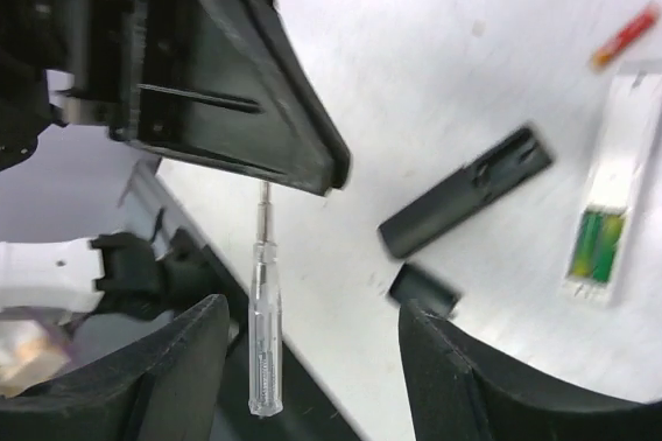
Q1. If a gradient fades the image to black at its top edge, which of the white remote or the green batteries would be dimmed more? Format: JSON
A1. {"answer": "the white remote"}

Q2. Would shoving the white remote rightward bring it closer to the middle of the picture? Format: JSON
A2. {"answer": "no"}

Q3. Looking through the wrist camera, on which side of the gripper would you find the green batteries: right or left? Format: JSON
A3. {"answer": "right"}

